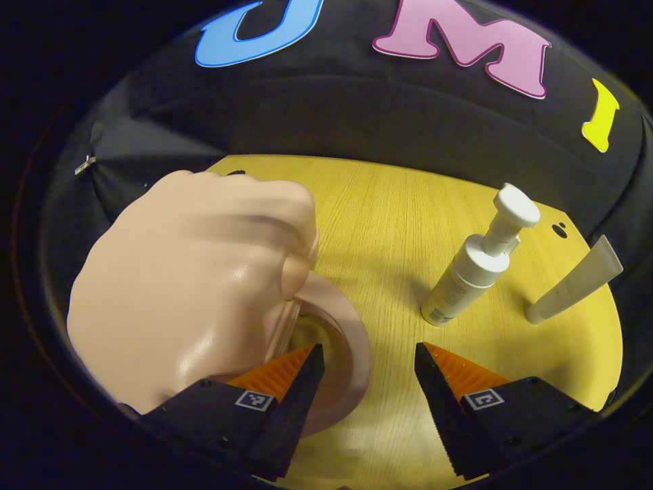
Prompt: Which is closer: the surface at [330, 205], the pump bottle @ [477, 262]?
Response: the pump bottle @ [477, 262]

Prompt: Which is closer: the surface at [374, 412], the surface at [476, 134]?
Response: the surface at [374, 412]

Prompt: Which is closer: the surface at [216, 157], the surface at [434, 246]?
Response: the surface at [434, 246]

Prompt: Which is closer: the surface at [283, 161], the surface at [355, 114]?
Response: the surface at [355, 114]

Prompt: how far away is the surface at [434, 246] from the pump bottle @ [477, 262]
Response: 183 mm

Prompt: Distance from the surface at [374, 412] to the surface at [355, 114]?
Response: 552 mm

